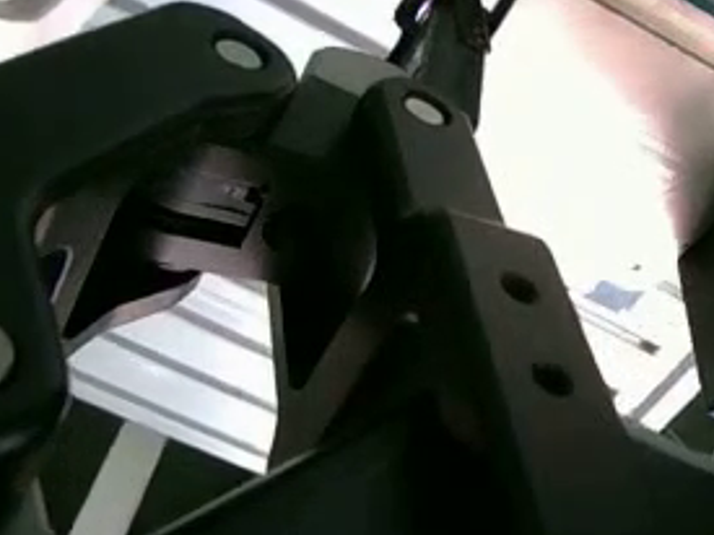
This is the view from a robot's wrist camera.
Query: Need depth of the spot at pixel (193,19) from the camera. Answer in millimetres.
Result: It's roughly 110 millimetres from the lens.
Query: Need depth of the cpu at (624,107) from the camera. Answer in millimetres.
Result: It's roughly 139 millimetres from the lens.
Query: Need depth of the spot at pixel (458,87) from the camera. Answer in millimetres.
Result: It's roughly 125 millimetres from the lens.
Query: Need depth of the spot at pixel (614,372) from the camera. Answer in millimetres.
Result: It's roughly 559 millimetres from the lens.
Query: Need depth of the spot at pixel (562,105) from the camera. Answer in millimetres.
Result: It's roughly 140 millimetres from the lens.
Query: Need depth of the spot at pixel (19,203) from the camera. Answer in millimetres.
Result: It's roughly 82 millimetres from the lens.
